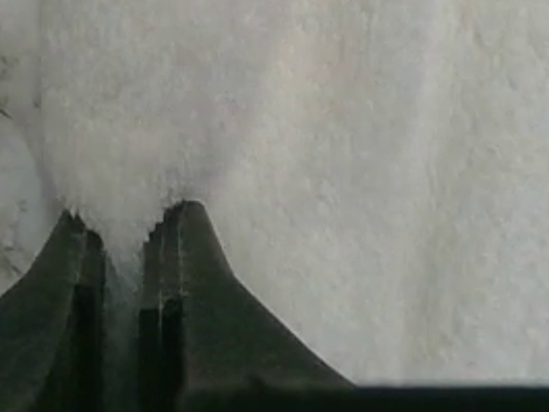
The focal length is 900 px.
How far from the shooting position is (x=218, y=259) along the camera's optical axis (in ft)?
0.372

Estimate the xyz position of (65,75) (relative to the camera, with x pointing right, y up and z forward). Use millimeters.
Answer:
(-36, 23, 152)

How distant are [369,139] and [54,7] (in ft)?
0.200

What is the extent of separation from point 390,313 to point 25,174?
0.235 feet

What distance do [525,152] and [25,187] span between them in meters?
0.092

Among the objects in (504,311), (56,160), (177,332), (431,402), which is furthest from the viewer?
(504,311)

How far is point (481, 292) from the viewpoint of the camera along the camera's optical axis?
174 millimetres

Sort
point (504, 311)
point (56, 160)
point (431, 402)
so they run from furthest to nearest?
point (504, 311) > point (56, 160) > point (431, 402)

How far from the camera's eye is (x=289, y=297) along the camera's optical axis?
16.6 cm

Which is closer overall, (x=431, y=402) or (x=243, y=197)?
(x=431, y=402)

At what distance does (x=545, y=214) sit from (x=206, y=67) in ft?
0.227

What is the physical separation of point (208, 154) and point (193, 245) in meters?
0.039

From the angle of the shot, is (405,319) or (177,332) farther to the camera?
(405,319)

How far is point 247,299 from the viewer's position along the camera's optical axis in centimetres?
10.0

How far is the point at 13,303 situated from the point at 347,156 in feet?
0.266

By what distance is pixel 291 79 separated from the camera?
0.525ft

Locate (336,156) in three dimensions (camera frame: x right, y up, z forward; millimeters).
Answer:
(11, 9, 164)

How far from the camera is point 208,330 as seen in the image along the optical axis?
90mm

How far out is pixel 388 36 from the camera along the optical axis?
161 millimetres

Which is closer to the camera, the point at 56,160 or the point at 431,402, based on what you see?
the point at 431,402

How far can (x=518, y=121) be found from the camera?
0.553 feet

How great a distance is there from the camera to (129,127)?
14.9 cm

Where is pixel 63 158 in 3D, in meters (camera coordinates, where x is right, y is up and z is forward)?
(-0.036, 0.008, 0.151)
